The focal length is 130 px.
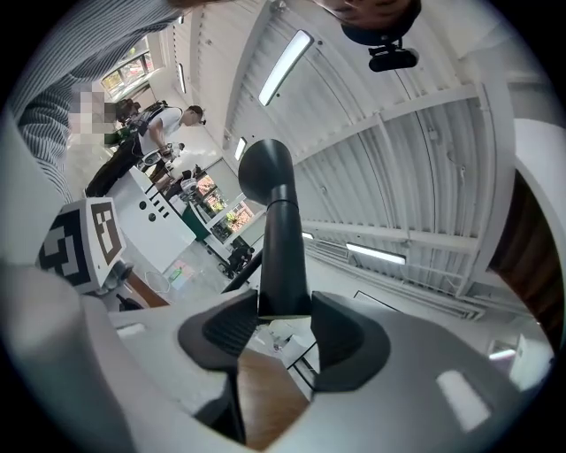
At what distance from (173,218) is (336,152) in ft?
8.662

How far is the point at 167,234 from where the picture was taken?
1388 millimetres

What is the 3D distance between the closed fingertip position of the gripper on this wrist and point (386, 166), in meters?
2.027

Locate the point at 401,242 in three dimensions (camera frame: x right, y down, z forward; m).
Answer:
(1.668, 0.246, 1.537)

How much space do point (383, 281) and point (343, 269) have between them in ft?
4.424

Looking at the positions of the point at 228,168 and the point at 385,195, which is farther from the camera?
the point at 228,168

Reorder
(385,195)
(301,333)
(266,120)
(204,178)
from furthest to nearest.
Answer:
(204,178) > (301,333) > (266,120) > (385,195)

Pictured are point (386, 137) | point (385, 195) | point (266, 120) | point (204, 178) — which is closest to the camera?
point (386, 137)

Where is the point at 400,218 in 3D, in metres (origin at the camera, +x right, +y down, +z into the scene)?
(1.829, -0.105, 1.732)

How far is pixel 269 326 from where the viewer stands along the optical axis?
9.349 feet

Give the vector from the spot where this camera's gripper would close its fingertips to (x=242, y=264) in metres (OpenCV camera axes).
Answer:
(-1.341, 1.219, 4.006)

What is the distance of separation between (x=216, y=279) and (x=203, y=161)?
416.7cm

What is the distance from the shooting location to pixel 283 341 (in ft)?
8.954

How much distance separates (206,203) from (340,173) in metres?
4.687

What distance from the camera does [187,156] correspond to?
3.957 metres

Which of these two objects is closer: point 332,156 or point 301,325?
point 332,156

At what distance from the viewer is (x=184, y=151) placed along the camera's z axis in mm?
3885

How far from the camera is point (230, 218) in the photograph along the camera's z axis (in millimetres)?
4988

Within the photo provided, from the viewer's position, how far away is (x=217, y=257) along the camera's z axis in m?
4.886

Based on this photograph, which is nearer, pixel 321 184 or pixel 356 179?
pixel 356 179

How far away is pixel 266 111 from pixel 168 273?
3.230m

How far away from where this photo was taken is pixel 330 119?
148.0 cm

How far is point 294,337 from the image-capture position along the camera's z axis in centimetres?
243.9

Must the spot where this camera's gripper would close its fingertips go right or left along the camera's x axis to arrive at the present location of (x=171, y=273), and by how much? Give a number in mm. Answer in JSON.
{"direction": "left", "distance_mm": 1744}

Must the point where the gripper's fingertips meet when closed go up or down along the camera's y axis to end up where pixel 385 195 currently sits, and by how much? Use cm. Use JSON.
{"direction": "up", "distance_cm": 50.7}

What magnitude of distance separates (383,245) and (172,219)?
12.273ft

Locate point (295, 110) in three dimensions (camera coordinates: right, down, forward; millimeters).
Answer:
(172, -1773, 1675)
